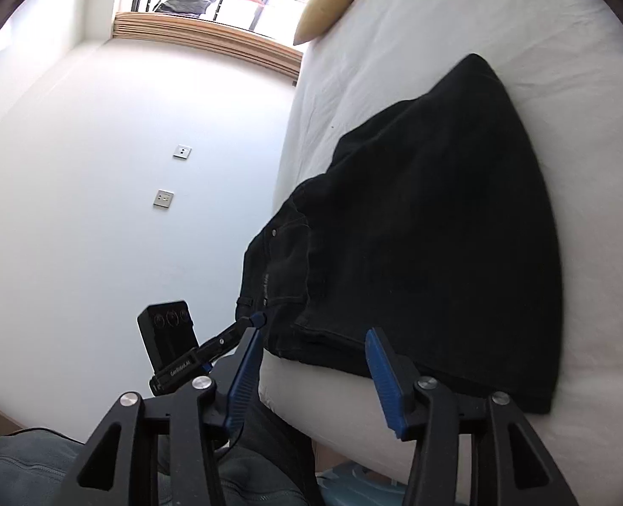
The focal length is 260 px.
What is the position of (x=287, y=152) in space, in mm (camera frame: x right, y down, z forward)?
(-55, -229, 566)

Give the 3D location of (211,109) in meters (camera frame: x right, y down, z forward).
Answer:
(-0.614, -0.895, 1.357)

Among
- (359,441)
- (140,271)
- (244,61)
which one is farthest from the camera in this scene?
(244,61)

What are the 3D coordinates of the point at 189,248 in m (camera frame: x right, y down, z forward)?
(-0.538, -0.022, 1.067)

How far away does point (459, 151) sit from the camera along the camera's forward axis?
13.8 centimetres

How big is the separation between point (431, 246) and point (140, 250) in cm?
114.6

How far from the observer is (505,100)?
0.109 meters

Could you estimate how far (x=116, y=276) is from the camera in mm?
879

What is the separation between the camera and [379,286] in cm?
18.7

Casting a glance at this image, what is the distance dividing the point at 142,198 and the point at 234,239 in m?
0.503

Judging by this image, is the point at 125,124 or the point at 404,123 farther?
the point at 125,124

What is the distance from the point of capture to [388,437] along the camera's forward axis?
14.5 cm

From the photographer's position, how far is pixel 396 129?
18.6 centimetres

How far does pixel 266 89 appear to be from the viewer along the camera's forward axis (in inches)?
65.07

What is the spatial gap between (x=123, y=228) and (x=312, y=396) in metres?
1.128

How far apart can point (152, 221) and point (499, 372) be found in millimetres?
1246

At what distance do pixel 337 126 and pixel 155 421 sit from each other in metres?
0.399

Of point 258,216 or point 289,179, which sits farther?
point 258,216

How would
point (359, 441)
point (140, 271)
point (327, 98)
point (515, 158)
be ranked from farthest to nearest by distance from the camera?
1. point (140, 271)
2. point (327, 98)
3. point (359, 441)
4. point (515, 158)

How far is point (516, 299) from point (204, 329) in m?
1.093

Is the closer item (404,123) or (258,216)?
(404,123)

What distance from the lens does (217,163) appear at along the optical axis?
1.257 m

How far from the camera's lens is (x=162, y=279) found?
973 mm
